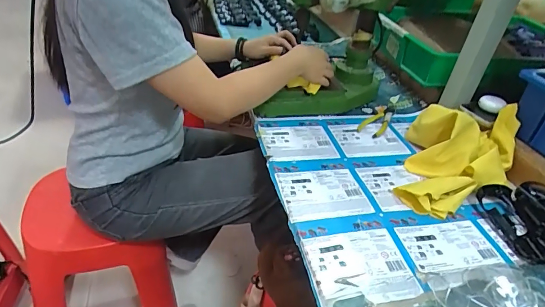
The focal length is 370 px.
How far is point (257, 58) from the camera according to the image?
0.941m

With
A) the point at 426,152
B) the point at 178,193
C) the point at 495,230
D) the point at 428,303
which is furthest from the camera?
the point at 178,193

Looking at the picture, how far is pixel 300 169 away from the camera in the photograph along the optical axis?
0.643m

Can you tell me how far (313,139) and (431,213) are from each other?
0.840 ft

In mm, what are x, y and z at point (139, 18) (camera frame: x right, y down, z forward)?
(-179, -182, 497)

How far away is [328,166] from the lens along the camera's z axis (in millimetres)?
662

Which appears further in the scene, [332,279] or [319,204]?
[319,204]

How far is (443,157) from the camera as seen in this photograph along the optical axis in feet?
2.122

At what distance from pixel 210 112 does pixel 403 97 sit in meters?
0.542

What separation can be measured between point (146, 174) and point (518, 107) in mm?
715

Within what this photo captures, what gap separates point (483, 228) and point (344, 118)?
35.6 cm

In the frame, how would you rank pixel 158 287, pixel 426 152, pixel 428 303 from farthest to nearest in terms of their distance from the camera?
pixel 158 287, pixel 426 152, pixel 428 303

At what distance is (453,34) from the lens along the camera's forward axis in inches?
46.42

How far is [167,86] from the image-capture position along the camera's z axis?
560 millimetres

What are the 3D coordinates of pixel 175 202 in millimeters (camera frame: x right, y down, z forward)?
(-190, 96, 723)

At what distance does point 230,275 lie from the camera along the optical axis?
1317 millimetres

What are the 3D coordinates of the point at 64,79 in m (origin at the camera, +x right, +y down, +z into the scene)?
(-0.364, -0.130, 0.646)

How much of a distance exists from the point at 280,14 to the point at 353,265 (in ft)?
4.502

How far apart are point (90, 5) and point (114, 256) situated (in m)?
0.542

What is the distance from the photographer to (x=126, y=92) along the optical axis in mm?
608

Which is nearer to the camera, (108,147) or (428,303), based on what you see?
(428,303)

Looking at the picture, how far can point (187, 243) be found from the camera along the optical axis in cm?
107.8

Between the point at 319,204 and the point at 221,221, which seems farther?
the point at 221,221
